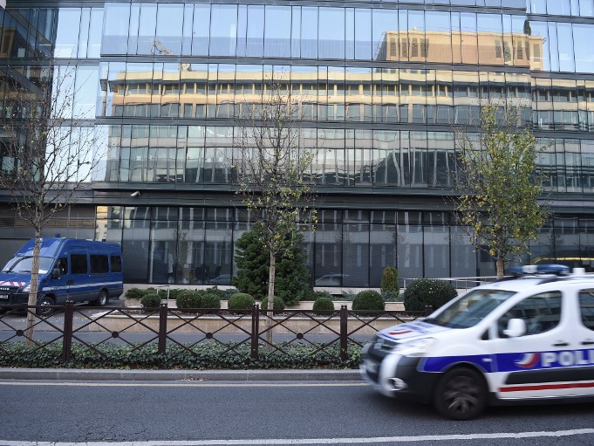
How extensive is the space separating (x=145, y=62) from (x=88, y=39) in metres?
4.31

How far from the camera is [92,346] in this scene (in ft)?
28.3

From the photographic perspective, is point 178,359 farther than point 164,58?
No

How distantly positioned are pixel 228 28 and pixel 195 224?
10.9 metres

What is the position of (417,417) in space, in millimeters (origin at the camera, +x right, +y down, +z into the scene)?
(1537, 2482, 5728)

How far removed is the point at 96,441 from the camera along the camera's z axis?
4976 mm

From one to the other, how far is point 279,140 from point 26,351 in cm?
692

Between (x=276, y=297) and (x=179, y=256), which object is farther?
(x=179, y=256)

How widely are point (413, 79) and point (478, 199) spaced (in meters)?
12.0

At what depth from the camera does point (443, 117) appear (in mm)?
24289

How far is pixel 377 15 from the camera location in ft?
81.9

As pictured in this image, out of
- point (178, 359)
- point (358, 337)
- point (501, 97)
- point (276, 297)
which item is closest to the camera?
point (178, 359)

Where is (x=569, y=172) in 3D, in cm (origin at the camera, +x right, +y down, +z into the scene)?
(1532, -285, 2521)

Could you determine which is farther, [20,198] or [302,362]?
[20,198]

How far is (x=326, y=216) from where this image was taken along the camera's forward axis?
24364mm

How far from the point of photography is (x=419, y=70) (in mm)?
24548

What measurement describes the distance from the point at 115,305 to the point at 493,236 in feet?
55.2

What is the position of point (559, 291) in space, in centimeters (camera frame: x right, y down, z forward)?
(347, 90, 592)

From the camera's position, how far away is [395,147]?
2420cm

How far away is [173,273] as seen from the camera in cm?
2417

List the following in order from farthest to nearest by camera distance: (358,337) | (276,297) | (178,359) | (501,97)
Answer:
(501,97), (276,297), (358,337), (178,359)

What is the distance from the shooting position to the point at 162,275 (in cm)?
2421

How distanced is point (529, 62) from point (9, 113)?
27.6 meters
